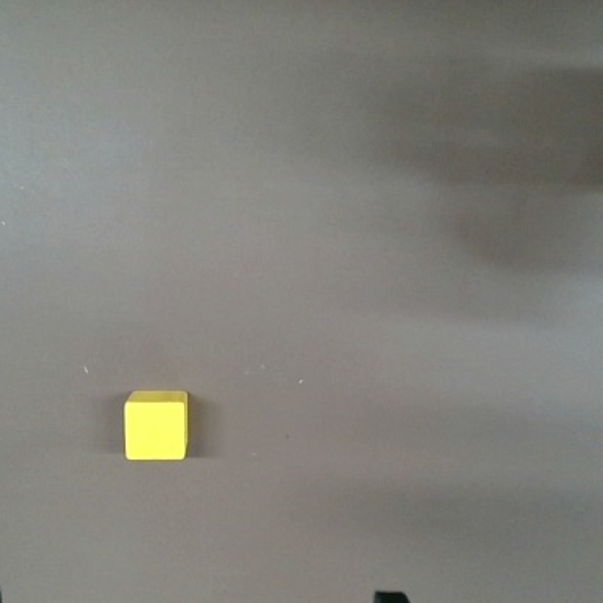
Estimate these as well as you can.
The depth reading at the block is 520 mm.
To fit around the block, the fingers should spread 54 mm.
